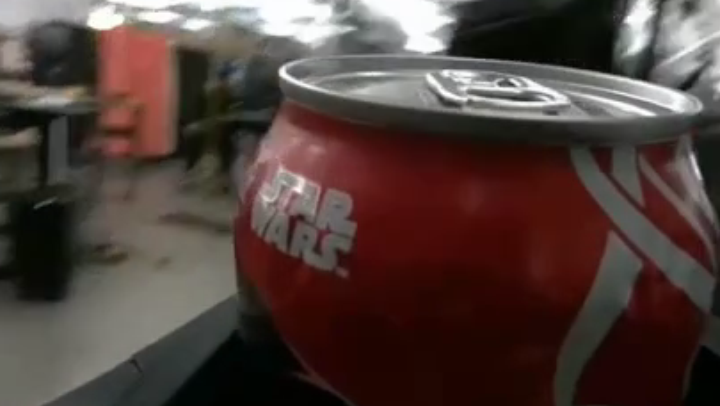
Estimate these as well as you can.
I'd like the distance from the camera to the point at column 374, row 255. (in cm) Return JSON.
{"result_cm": 6.4}
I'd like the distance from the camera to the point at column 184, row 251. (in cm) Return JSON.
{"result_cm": 433.6}
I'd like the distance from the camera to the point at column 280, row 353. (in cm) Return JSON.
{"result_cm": 7.2}
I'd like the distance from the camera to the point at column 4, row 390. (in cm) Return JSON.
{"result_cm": 227.7}
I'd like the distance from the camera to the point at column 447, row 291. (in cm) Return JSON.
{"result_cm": 6.2}
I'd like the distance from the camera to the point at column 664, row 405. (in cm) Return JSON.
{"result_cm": 6.7}
